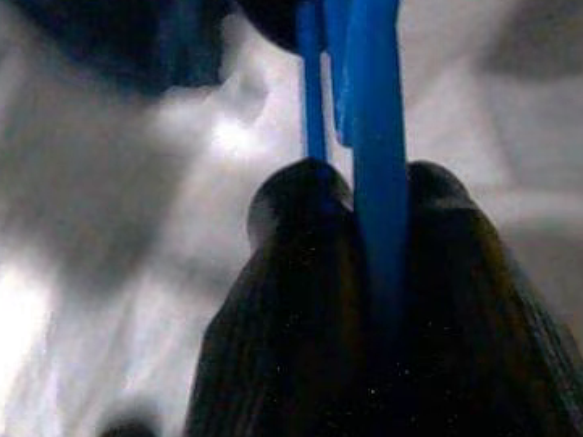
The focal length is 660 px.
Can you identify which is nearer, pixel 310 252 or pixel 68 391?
pixel 310 252

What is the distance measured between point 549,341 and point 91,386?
71.0 cm

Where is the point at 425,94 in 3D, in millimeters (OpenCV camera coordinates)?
(153, -143, 734)

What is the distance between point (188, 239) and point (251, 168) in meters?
0.106

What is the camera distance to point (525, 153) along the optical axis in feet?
2.248

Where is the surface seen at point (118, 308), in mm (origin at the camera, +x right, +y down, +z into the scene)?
(-188, 98, 729)

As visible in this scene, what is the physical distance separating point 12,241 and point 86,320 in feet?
0.486

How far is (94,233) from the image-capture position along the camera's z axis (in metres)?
0.766

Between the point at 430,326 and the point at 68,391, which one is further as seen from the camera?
the point at 68,391

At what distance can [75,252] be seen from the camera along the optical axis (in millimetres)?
764

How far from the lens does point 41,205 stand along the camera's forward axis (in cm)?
79.7

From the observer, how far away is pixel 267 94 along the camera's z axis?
2.521 feet

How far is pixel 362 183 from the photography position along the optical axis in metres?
0.073

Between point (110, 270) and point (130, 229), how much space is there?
50mm

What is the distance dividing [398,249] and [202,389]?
2.5 centimetres

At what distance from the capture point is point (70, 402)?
0.713 m

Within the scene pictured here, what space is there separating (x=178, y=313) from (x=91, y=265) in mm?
125

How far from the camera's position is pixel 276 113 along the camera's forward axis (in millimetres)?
757

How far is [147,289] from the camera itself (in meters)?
0.727

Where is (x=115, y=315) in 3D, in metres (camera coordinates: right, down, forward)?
(-0.191, 0.105, 0.728)
